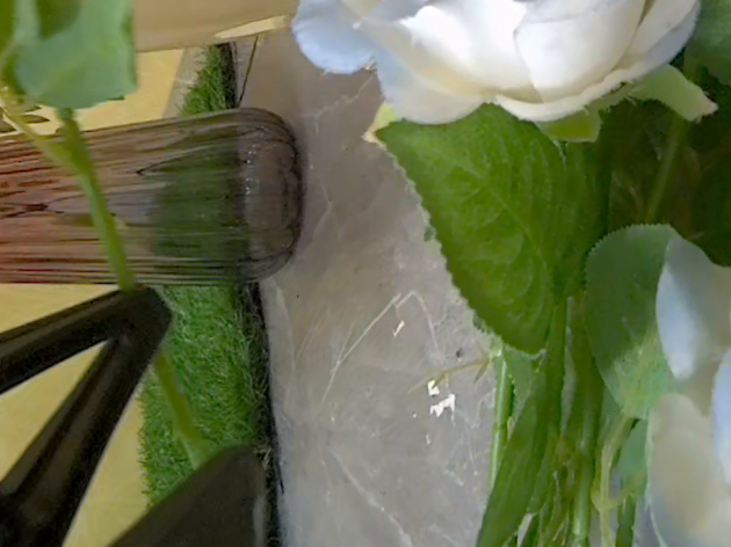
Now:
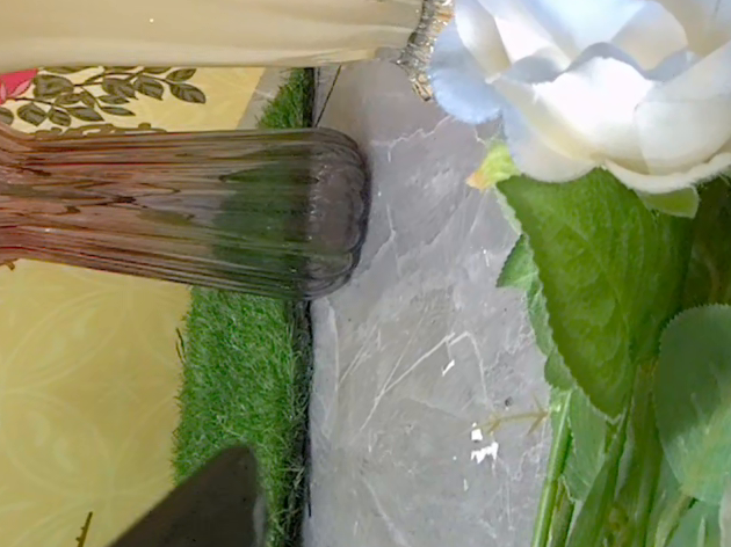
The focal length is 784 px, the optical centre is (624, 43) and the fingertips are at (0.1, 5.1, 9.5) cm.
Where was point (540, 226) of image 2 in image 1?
[426, 170]
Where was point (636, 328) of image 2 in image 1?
[557, 261]
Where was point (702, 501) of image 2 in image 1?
[643, 420]
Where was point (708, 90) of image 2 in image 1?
[584, 5]
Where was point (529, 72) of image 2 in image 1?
[393, 10]
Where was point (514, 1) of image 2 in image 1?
out of view
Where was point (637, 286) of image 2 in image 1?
[548, 219]
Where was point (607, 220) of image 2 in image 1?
[504, 156]
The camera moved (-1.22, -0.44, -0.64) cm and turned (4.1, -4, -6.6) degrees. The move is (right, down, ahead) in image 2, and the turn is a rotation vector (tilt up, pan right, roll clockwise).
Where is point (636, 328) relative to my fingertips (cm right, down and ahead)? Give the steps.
Match in image 1: (557, 261)
Lens distortion: small
With the camera's turn undone = (557, 261) rotated by (-4.1, 4, 6.6) degrees = (583, 315)
Shift in x = 583 - 636 = -53 px
Pixels from centre = 583 - 624 = -41 px
Depth = (focal length * move right - pixels from centre * move ahead) / shift = (784 * (-1.22) - (-41) * (-0.64)) / (-53) = (-956.48 - 26.24) / (-53) = -982.72 / (-53) = 18.5 cm
Right of the camera ~ 0.3 cm
Down from the camera ~ 6.3 cm
From the fingertips = (right, down, depth) - fingertips = (0.3, 6.3, 18.5) - (0.1, 5.1, 9.5) = (0.2, 1.2, 9.0) cm
Would closing now pinch that exact spot? no
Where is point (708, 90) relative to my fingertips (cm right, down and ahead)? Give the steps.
Match in image 1: (584, 5)
Lens distortion: small
With the camera's turn undone = (584, 5) rotated by (-4.1, 4, 6.6) degrees = (640, 60)
Shift in x = 640 - 708 = -68 px
Pixels from centre = 640 - 624 = 16 px
Depth = (focal length * move right - pixels from centre * move ahead) / shift = (784 * (-1.22) - 16 * (-0.64)) / (-68) = (-956.48 - (-10.24)) / (-68) = -946.24 / (-68) = 13.9 cm
Right of the camera = (x - centre x) * depth / focal length = (708 - 624) * 13.9 / 784 = 1.5 cm
Down from the camera = (y - centre y) * depth / focal length = (90 - 43) * 13.9 / 784 = 0.8 cm
From the fingertips = (right, down, depth) - fingertips = (1.5, 0.8, 13.9) - (0.1, 5.1, 9.5) = (1.4, -4.3, 4.4) cm
Would closing now pinch that exact spot? no
